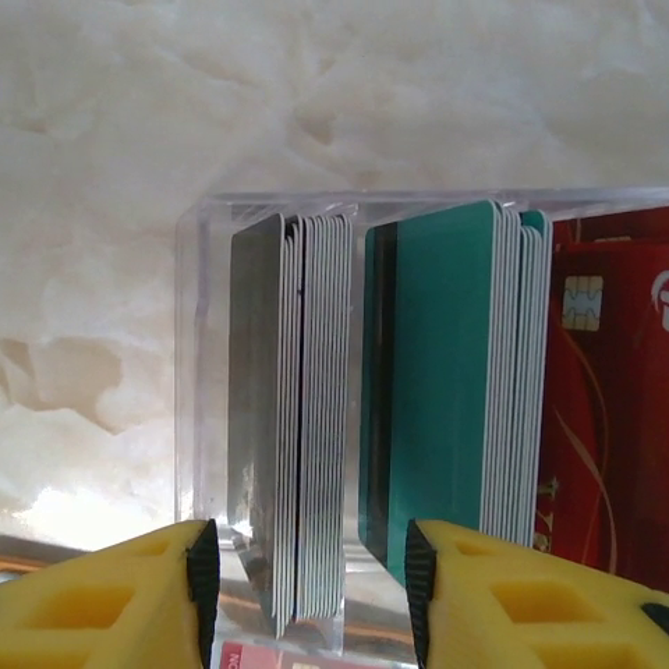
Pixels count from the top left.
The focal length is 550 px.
Follow the gripper's pointing line: does it get within 3 centimetres of the red card at (648, 310)?
No.
Distance the end effector must still advance to draw even with the red card at (648, 310)? Give it in cm. A rough figure will do. Say it as you would aloud.
Two centimetres.
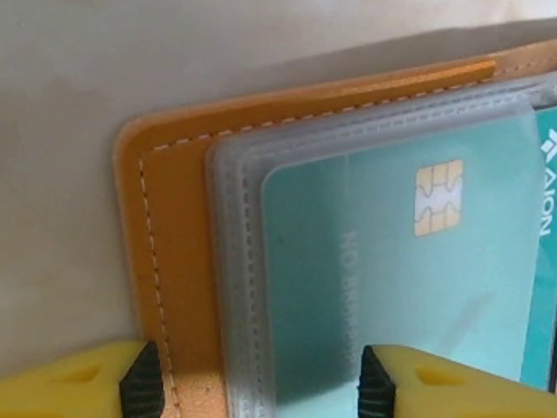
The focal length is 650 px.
Follow the gripper's pointing line: does it get within 4.6 centimetres of the teal card at (404, 240)?
Yes.
Distance the end effector must still advance to draw even with the teal card at (404, 240)? Give it in cm. A rough figure will do. Say it as you would aloud.
One centimetre.
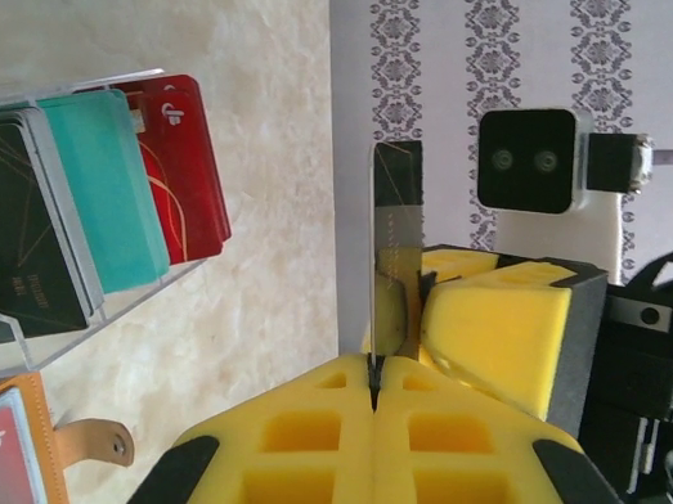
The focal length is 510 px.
Distance the end effector must still advance to draw even with the sleeved teal credit card at (92, 127)? Give it in cm. A rough figure will do. Say it as you would aloud.
Thirteen centimetres.
